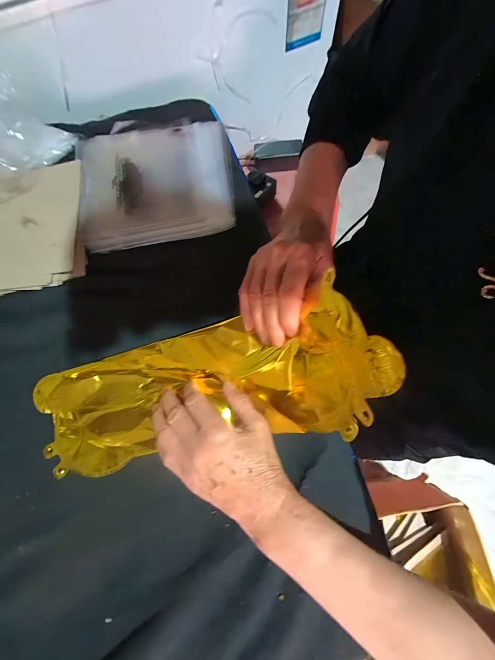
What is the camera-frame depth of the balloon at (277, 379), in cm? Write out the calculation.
Edges: (54, 476), (396, 347)
True size across the view ≈ 38.2 cm
Size in the image = √((396 - 54)² + (476 - 347)²) = 366 px
Focal length ≈ 260 px
Distance = focal length · true size / size in the image = 260 · 38.2 / 366 = 27.1 cm
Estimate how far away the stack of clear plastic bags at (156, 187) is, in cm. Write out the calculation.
Edges: (79, 204), (233, 181)
True size across the view ≈ 24.1 cm
Size in the image = √((233 - 79)² + (204 - 181)²) = 156 px
Distance = focal length · true size / size in the image = 260 · 24.1 / 156 = 40.2 cm
